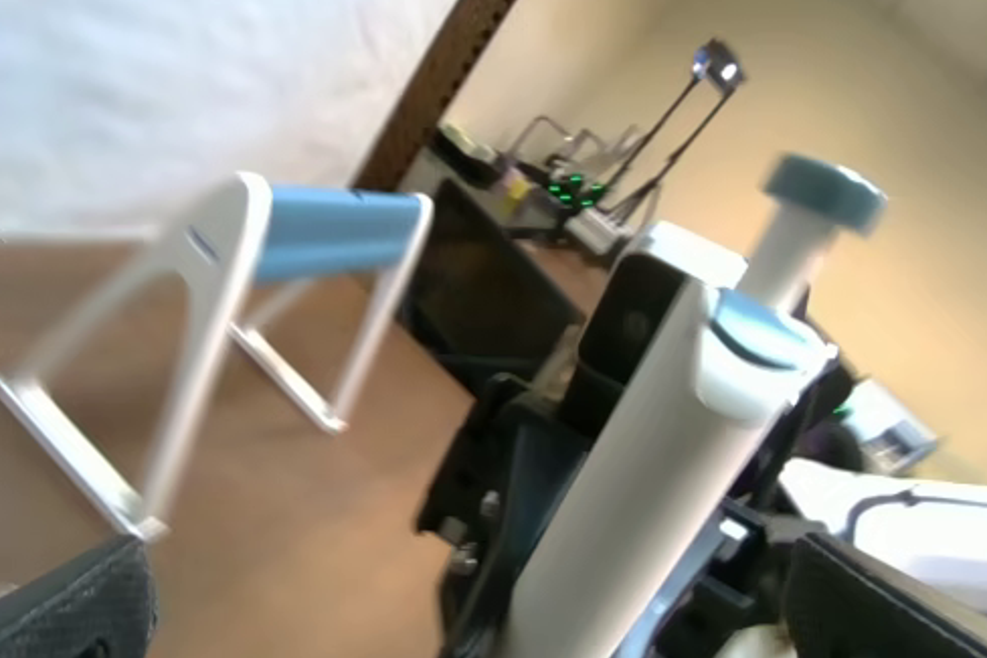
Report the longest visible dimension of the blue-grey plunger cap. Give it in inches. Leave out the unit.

0.8

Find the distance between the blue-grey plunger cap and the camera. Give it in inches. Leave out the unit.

4.3

